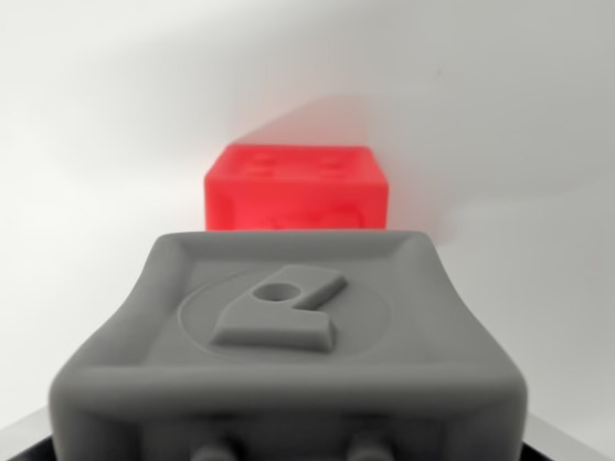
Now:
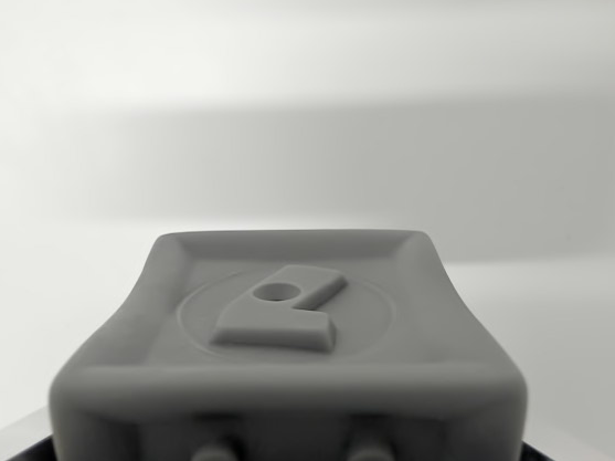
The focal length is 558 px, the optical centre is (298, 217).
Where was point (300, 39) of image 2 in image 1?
out of view
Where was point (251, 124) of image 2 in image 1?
out of view
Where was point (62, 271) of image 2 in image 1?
out of view
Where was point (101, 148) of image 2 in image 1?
out of view
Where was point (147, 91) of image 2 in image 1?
out of view
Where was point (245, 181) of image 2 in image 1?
out of view
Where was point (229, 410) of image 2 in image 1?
on the gripper
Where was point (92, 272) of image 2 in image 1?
out of view
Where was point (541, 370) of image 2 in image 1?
out of view
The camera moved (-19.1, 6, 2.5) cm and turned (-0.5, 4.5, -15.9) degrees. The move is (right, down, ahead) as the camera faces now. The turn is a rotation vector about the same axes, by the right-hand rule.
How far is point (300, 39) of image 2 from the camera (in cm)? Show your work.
Match in image 1: out of view, so can't triangulate
Depth: about 19.6 cm
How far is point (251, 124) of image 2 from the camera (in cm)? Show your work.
Match in image 1: out of view, so can't triangulate
Depth: about 20.4 cm
